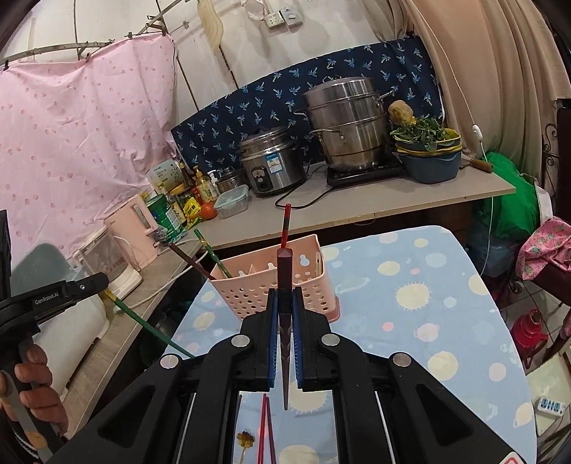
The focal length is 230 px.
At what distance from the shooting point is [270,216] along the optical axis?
78.2 cm

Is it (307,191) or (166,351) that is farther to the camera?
(307,191)

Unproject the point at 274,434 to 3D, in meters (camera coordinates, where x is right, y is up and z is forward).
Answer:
(-0.015, -0.278, 0.224)

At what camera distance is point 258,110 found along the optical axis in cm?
103.0

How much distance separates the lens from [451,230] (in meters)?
0.666

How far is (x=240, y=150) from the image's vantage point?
901 mm

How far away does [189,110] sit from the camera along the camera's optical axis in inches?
46.35

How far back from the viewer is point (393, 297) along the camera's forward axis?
1.195 feet

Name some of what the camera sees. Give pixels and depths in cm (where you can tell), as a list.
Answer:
- dark maroon chopstick (284,271)
- basket (246,290): 35.1 cm

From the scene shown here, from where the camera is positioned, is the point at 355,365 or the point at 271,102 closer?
the point at 355,365

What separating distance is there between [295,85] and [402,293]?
0.994 meters

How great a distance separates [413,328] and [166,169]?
1.320 m

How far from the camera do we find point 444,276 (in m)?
0.349

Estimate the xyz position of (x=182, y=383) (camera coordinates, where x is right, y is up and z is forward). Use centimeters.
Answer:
(-3.5, -5.0, 5.9)

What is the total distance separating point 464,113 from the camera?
0.672 metres

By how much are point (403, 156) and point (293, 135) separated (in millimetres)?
613

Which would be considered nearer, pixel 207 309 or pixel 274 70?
pixel 207 309

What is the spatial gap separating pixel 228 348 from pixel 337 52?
3.801 feet
